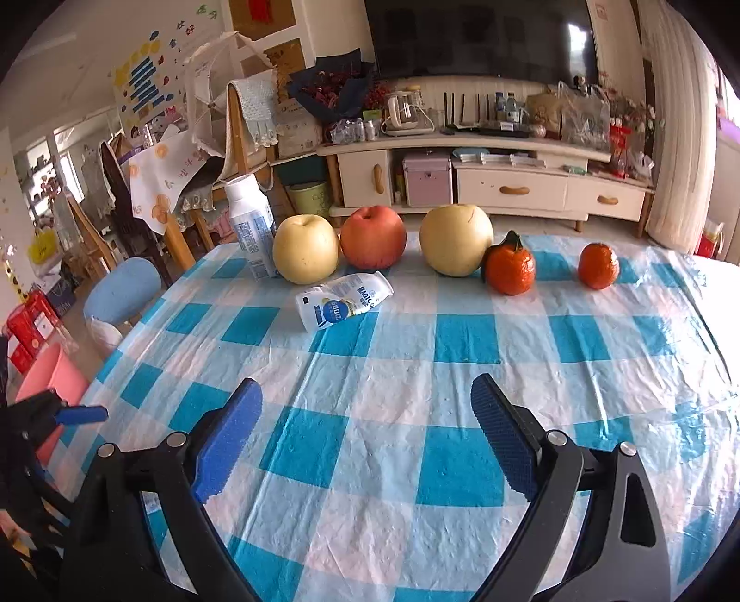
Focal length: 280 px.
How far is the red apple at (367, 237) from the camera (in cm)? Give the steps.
True size: about 7.2 cm
Opposite edges: (341, 237), (406, 237)
Apparent size = 406 - 341 = 65 px
Distance from the camera = focal length * true size / apparent size = 280 * 7.2 / 65 = 31.0 cm
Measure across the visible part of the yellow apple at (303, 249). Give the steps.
True size: about 7.5 cm
Opposite edges: (273, 249), (339, 249)
Apparent size = 339 - 273 = 66 px
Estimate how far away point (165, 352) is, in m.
0.274
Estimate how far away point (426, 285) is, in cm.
29.3
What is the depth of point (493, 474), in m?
0.140
